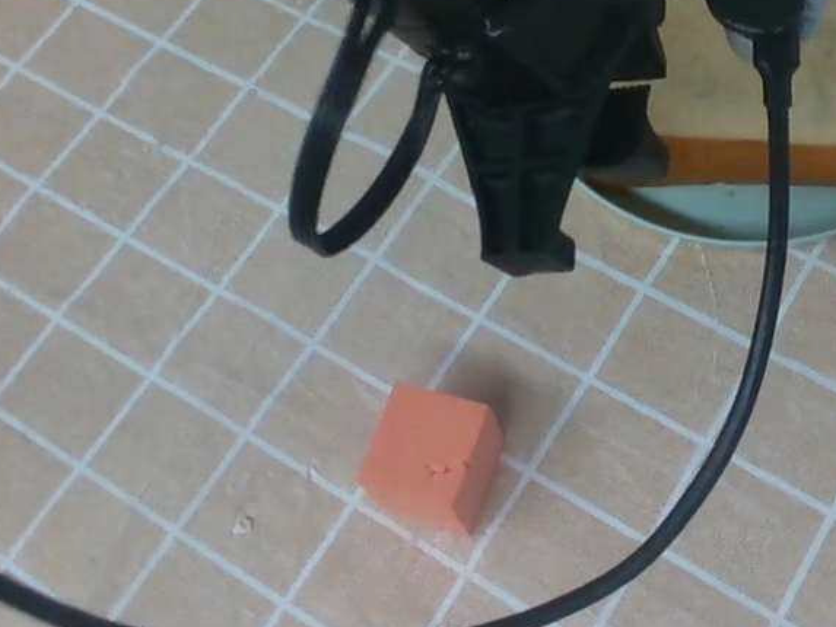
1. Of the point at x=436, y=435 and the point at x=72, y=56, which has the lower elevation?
the point at x=72, y=56
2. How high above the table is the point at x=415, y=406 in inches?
approximately 1.4 inches
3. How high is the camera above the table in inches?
approximately 17.6 inches
